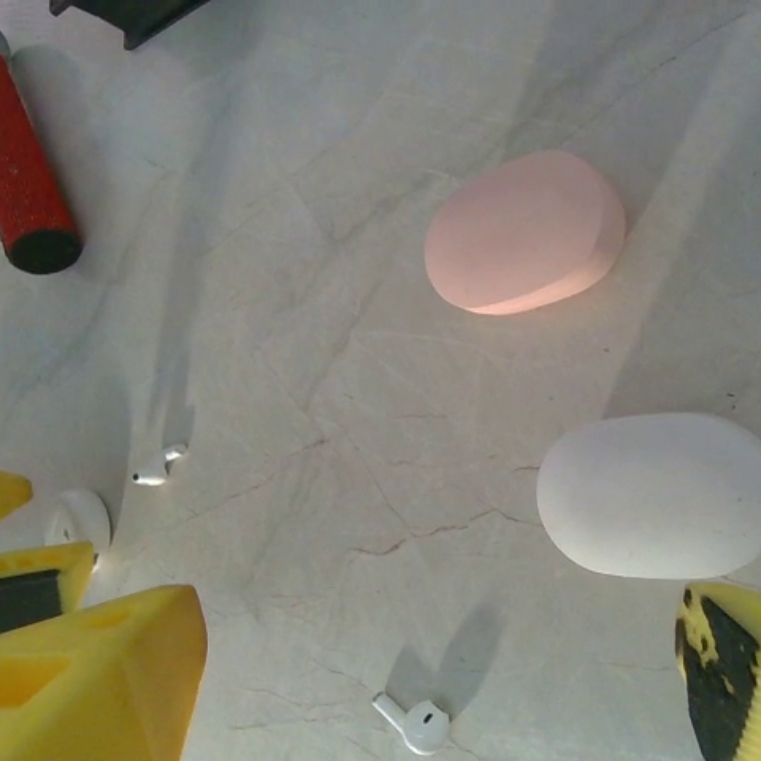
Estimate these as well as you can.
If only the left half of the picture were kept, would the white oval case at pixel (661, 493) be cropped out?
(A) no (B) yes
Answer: B
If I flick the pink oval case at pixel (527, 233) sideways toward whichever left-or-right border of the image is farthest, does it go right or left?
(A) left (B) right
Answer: A
